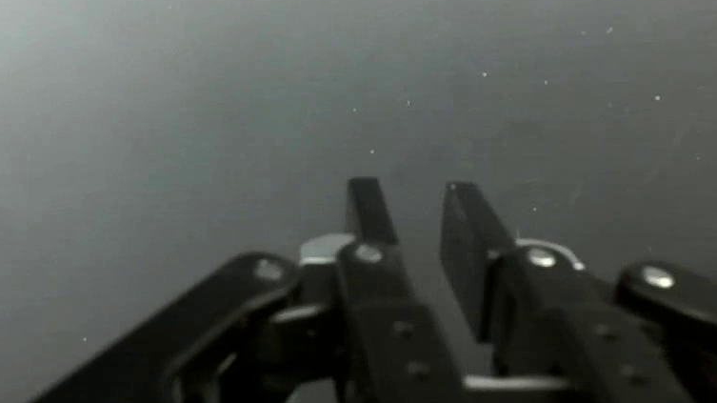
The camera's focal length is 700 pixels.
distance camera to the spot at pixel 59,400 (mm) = 88
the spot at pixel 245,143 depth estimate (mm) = 344
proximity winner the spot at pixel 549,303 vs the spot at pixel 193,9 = spot at pixel 549,303
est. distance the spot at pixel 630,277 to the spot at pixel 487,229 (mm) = 28
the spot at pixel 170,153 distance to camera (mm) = 344
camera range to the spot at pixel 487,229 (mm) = 146
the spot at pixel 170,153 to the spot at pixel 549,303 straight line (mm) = 263
